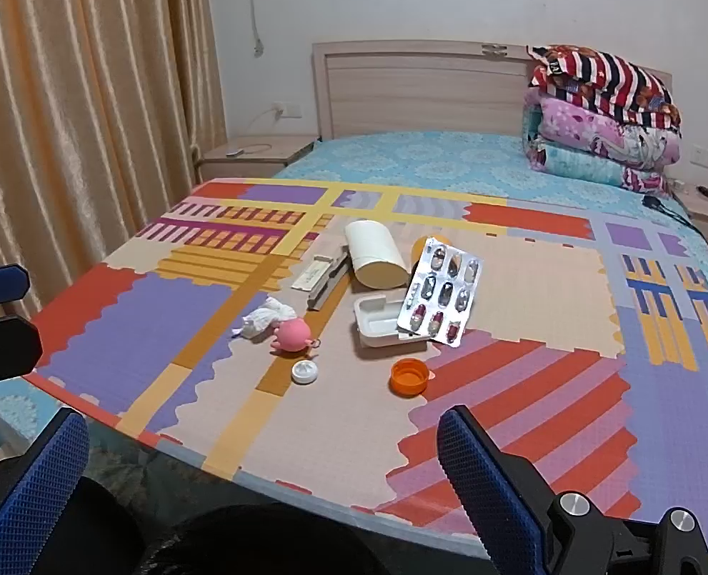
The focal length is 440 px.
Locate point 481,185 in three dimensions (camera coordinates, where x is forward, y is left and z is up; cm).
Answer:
(140.3, -43.5, 33.6)

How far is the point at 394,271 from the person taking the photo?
0.43 metres

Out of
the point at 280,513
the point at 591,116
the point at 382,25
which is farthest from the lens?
the point at 382,25

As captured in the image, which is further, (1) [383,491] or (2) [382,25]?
(2) [382,25]

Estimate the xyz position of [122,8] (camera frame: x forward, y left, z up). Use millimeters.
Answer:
(1371, 897, 1184)

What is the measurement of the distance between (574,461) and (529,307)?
0.574 feet

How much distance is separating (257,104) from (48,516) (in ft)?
8.11

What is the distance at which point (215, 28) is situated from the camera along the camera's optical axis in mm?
2055

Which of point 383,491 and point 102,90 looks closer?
point 383,491

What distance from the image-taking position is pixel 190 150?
1.99 meters

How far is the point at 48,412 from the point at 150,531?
33.4cm

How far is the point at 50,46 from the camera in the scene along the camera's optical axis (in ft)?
3.73

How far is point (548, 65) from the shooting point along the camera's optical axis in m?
1.38

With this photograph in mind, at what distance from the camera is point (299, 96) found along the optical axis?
218.3cm

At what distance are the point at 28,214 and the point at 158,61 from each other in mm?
938

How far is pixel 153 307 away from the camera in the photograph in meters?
0.43

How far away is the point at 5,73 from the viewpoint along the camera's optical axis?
3.204ft

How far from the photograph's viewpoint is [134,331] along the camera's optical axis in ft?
1.32

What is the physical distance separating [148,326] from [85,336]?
0.243ft

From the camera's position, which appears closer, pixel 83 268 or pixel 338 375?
pixel 338 375

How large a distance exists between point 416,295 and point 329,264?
0.417ft

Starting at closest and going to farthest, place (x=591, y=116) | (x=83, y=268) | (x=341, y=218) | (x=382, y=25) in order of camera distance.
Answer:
1. (x=341, y=218)
2. (x=591, y=116)
3. (x=83, y=268)
4. (x=382, y=25)

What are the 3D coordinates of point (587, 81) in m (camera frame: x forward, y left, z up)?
(1.327, -0.896, 0.741)
